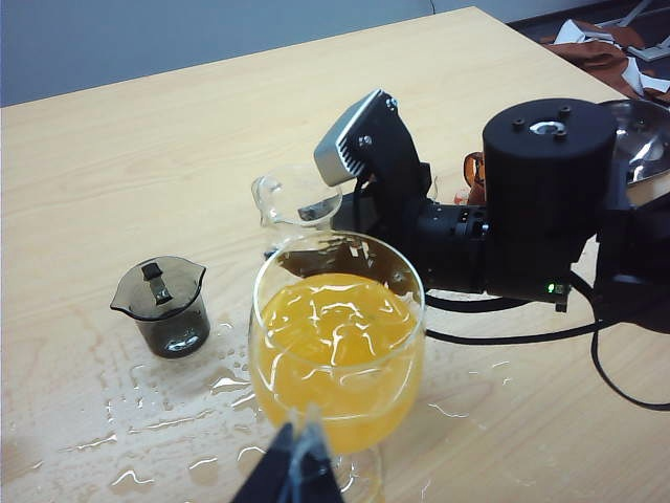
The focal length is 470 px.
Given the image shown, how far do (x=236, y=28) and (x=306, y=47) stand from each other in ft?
3.596

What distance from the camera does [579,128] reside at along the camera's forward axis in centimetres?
22.2

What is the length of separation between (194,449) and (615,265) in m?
0.289

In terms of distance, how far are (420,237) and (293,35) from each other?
1768 millimetres

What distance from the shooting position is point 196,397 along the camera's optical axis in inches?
14.04

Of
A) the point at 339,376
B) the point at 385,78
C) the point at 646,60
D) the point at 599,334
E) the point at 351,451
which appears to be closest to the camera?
the point at 339,376

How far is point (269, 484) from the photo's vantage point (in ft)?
0.261

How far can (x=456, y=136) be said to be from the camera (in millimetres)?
594

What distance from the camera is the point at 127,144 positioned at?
0.557m

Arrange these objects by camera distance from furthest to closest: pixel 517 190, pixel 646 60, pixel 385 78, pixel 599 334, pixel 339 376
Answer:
pixel 646 60 > pixel 385 78 > pixel 599 334 > pixel 517 190 > pixel 339 376

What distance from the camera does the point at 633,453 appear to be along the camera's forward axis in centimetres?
34.2

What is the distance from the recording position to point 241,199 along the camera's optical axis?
0.502 meters

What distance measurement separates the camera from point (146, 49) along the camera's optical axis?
1.550m

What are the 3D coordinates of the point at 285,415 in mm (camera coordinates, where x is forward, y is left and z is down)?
(187, 23, 64)

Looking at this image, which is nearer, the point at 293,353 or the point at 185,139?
the point at 293,353

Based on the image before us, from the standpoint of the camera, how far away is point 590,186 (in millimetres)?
223

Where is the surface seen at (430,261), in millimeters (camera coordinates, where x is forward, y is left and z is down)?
(288, -53, 5)

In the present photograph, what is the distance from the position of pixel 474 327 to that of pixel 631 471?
5.76 inches

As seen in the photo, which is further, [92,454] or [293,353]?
[92,454]

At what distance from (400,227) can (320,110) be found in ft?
1.250

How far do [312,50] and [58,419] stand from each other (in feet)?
1.963

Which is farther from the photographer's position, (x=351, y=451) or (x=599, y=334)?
(x=599, y=334)

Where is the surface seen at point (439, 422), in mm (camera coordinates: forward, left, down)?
(351, -70, 125)
